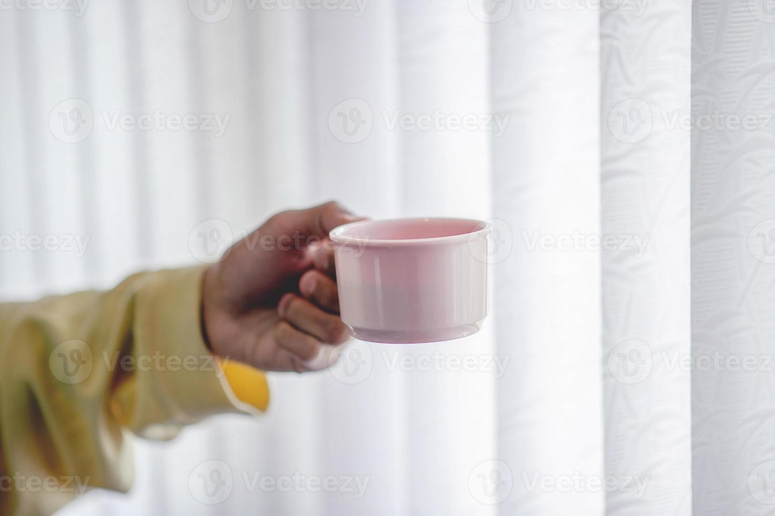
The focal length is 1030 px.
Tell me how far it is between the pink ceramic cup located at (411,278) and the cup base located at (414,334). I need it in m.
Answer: 0.032m
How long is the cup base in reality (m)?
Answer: 0.069m
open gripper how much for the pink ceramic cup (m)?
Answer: 0.080m
